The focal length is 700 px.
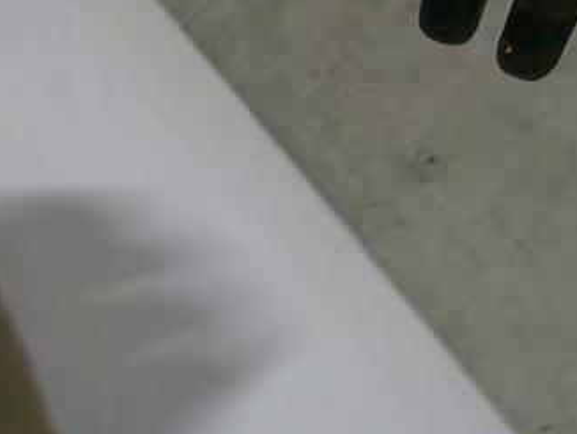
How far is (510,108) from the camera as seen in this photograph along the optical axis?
1.547 ft

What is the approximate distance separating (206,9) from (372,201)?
197 mm

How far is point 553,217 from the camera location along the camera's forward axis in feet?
1.532

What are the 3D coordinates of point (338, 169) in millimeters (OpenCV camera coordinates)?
(36, -35, 512)

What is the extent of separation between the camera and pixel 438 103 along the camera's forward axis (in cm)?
48.6

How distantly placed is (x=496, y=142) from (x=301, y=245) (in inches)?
5.96

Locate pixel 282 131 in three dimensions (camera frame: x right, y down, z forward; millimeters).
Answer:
(-5, -63, 525)

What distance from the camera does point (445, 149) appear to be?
1.598 ft

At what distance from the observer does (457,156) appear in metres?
0.484

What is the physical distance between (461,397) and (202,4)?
0.343m

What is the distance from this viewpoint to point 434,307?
0.495 metres

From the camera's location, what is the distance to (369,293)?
45.9 centimetres

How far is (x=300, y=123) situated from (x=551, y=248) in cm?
19.4

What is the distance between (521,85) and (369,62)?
0.104 metres

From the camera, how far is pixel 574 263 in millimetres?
464

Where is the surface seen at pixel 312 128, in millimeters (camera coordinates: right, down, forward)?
(17, -65, 517)

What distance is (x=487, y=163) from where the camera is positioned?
1.569 ft

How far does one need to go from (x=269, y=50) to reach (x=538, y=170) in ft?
0.687
